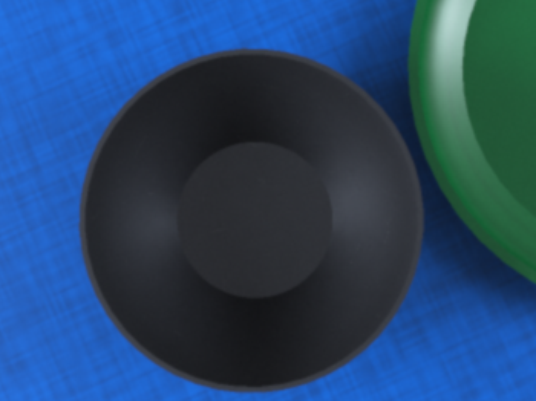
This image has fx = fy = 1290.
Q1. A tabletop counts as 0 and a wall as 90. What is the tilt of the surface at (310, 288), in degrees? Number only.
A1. 47

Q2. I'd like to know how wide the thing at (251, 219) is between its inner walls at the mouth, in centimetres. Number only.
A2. 8.8

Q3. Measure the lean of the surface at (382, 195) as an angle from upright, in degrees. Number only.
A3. 34

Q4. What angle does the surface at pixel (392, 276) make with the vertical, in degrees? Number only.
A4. 24

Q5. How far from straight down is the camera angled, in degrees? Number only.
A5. 1

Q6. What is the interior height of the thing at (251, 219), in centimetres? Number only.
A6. 3.4

